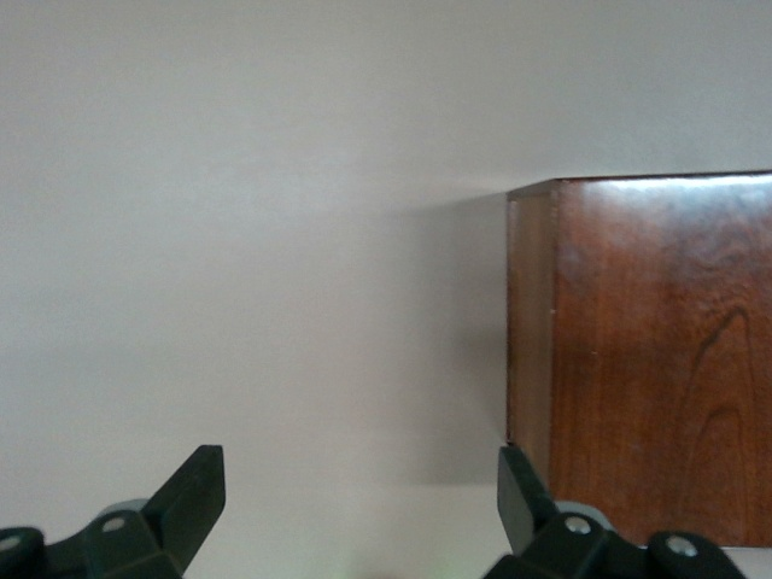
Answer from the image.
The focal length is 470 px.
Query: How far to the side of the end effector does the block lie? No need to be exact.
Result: Best guess: 224 mm to the right.
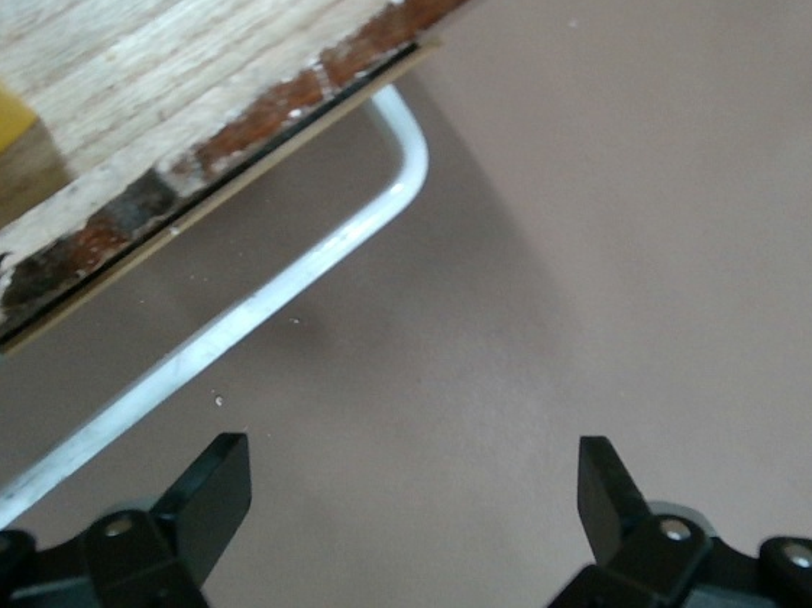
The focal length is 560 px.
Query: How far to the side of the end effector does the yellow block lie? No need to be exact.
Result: Best guess: 106 mm to the left.
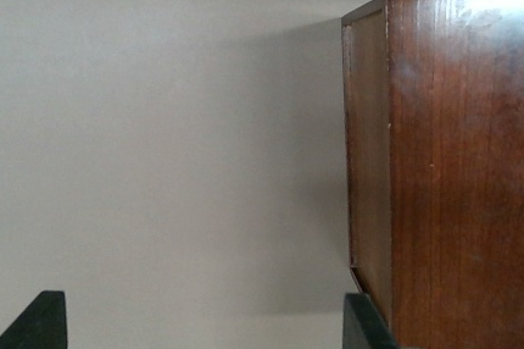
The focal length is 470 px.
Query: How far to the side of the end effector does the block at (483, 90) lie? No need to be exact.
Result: Best guess: 226 mm to the right.
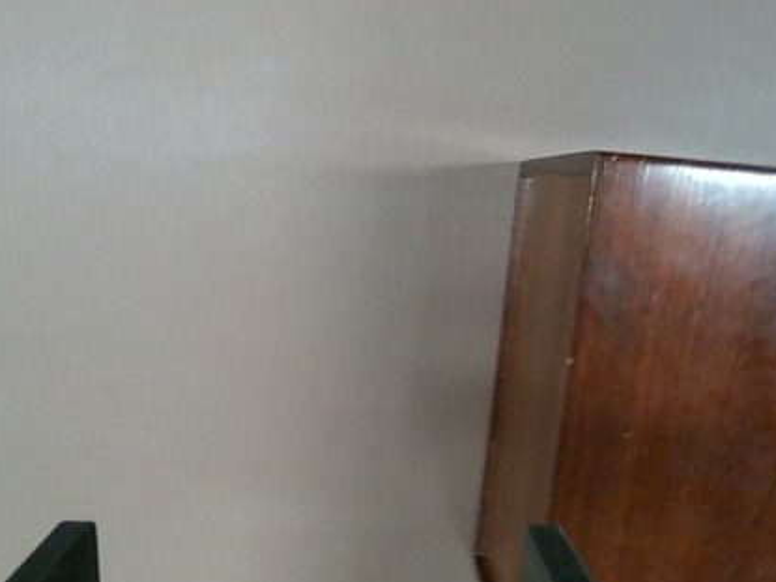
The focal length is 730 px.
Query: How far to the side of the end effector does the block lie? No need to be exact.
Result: Best guess: 209 mm to the right.
